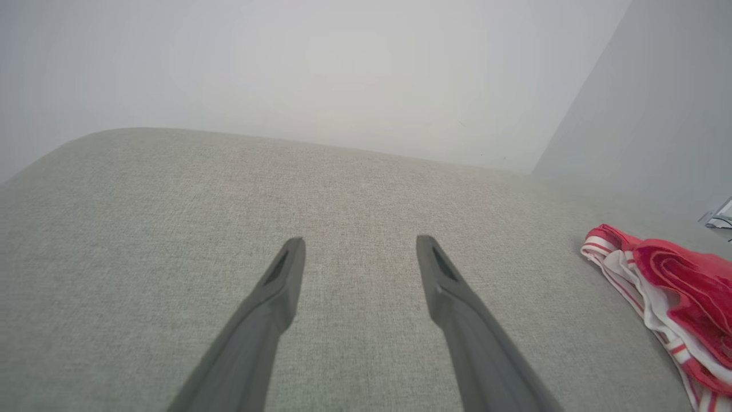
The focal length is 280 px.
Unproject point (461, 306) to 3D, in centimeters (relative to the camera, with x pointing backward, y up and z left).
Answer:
(-7.4, -2.9, -2.5)

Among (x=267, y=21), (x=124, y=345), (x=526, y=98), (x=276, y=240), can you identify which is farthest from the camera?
(x=526, y=98)

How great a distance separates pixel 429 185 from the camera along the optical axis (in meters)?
0.35

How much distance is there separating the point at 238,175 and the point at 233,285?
5.77 inches

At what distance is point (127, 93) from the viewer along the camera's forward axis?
1.714ft

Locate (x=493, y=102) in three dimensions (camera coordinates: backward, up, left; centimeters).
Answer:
(-61.9, 21.1, -28.5)

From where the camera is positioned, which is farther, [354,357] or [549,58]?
[549,58]

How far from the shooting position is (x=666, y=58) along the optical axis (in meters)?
0.59

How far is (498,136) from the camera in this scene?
669mm

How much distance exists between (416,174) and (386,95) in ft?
0.91

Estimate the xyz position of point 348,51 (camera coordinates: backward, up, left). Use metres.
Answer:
(-0.527, 0.276, 0.031)

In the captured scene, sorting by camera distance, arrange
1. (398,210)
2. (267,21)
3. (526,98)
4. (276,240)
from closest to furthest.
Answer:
1. (276,240)
2. (398,210)
3. (267,21)
4. (526,98)

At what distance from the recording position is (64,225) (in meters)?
0.21

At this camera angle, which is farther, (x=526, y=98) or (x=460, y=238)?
(x=526, y=98)

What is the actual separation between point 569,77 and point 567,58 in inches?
1.79

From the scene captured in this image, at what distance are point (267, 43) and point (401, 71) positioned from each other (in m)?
0.26

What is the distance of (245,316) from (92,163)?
1.156 ft

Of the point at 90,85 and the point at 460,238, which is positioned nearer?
the point at 460,238

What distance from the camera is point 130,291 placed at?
0.18 m

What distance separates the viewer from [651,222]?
41.2 cm

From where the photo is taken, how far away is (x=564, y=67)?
0.59 m

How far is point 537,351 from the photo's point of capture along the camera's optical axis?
196 mm

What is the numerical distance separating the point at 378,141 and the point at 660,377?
55.1 centimetres
